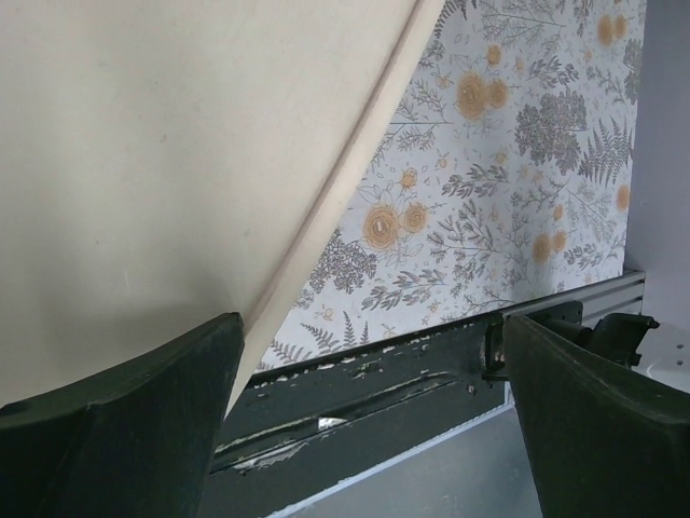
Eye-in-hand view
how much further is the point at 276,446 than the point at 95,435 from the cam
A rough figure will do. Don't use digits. Thirty-two centimetres.
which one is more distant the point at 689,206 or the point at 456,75 The point at 689,206.
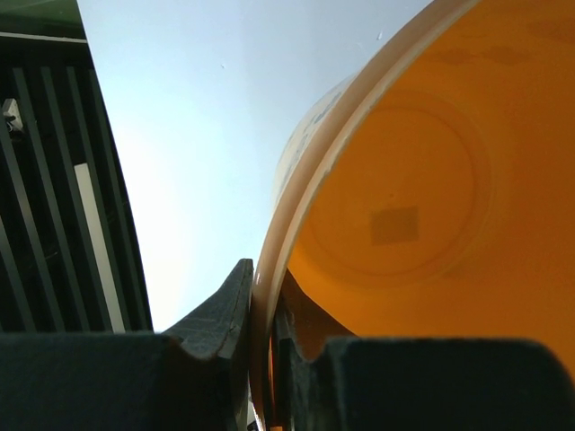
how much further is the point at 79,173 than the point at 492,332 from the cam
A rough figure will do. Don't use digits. One hundred ninety-four centimetres.
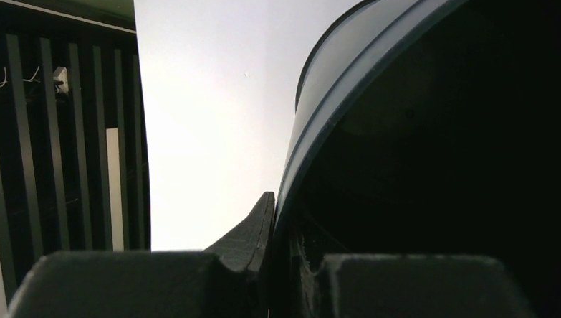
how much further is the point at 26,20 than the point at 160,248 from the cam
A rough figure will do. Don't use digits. Fifty-six centimetres.
